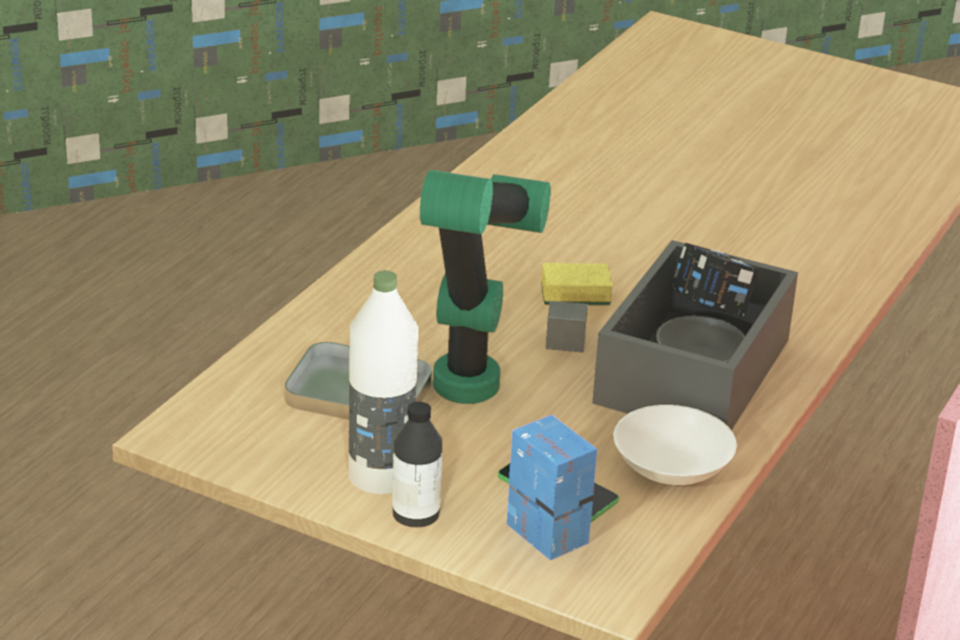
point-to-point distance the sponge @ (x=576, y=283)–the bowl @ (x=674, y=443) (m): 0.39
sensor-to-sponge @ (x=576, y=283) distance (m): 3.17
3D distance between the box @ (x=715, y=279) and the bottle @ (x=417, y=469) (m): 0.59
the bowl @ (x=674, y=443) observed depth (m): 2.87
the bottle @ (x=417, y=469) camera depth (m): 2.65
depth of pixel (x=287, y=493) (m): 2.75
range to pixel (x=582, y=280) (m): 3.18
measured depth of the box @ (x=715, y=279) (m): 2.97
